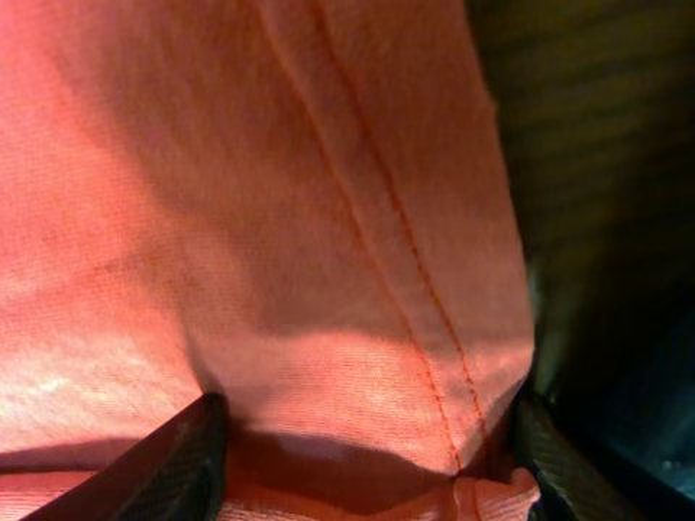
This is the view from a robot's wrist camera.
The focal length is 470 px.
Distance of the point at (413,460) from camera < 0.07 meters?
No
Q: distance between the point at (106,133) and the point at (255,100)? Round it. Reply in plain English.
0.02 meters
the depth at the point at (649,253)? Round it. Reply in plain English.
I'd estimate 0.07 meters.
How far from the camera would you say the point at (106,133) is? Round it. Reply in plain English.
Estimated at 0.07 meters.
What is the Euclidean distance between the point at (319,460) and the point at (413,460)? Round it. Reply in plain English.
About 0.02 meters, straight-line.
